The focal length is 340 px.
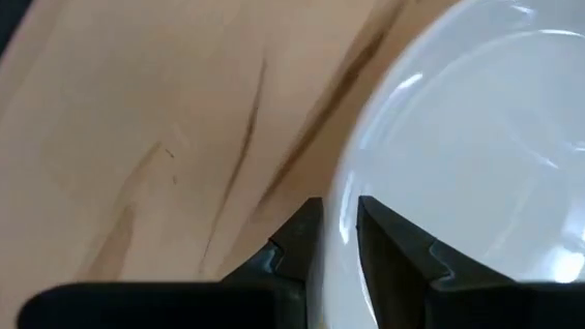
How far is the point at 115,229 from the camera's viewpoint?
12.4 cm

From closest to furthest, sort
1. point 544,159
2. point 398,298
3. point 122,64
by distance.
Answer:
point 398,298
point 122,64
point 544,159

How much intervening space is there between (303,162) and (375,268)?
58 millimetres

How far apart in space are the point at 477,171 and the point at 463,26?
6.5 centimetres

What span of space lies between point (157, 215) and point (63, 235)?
0.031m

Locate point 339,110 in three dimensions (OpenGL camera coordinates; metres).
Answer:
(0.019, 0.022, -0.137)

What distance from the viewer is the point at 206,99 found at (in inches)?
4.85

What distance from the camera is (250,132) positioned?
130 mm

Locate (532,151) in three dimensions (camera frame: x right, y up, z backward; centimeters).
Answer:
(11.7, 0.6, -15.9)

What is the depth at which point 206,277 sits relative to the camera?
0.138 metres

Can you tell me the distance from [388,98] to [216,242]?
8.9 centimetres

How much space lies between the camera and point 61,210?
4.65 inches

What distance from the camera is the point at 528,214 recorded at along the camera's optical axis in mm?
164

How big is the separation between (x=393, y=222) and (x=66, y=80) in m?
0.110

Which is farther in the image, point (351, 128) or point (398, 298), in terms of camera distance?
point (351, 128)

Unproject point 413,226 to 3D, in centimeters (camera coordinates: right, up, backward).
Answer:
(3.0, -1.5, -8.2)

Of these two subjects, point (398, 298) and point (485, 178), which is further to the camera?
point (485, 178)

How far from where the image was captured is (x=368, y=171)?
0.135 meters

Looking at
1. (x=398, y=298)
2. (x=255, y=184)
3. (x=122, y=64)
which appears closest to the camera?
(x=398, y=298)

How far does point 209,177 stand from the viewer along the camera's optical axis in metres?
0.130

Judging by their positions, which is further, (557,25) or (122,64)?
(557,25)

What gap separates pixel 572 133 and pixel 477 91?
64mm

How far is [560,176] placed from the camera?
16.6 cm
